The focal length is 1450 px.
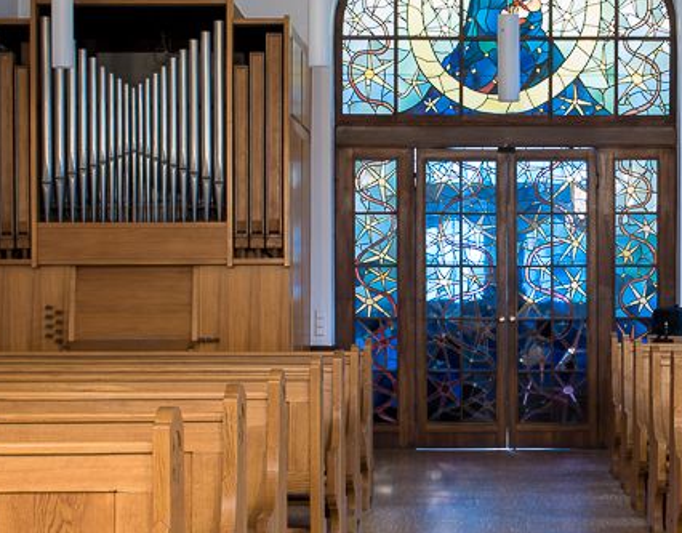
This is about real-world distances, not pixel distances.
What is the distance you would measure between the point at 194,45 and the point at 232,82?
0.32 meters

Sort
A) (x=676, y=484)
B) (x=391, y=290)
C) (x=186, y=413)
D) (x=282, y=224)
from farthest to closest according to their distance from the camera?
(x=391, y=290), (x=282, y=224), (x=676, y=484), (x=186, y=413)

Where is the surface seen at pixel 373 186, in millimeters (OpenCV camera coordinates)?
(237, -576, 10442)

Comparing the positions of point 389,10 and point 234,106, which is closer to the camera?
point 234,106

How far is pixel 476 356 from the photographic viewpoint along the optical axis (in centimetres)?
1039

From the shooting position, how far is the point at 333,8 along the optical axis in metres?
10.4

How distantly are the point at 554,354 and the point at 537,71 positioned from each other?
2059 millimetres

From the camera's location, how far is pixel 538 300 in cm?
1037

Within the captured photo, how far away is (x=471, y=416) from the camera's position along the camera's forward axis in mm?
10375

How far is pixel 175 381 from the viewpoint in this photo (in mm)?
5055

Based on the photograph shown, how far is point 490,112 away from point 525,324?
1.54 metres

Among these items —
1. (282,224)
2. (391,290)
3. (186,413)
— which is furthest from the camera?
(391,290)

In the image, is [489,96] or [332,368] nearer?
[332,368]

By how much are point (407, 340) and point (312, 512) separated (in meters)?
4.92

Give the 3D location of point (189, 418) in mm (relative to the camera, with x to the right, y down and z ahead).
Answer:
(-383, 386, 3705)

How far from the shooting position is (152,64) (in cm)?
916

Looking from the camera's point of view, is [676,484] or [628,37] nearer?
[676,484]

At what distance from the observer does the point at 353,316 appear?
10.4 m

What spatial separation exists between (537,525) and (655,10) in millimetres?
4843

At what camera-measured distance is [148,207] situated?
8.89 metres

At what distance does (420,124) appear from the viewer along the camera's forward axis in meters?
10.4

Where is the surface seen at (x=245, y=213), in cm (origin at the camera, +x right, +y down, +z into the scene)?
(-58, -32, 890)

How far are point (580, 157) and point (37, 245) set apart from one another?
12.9 ft
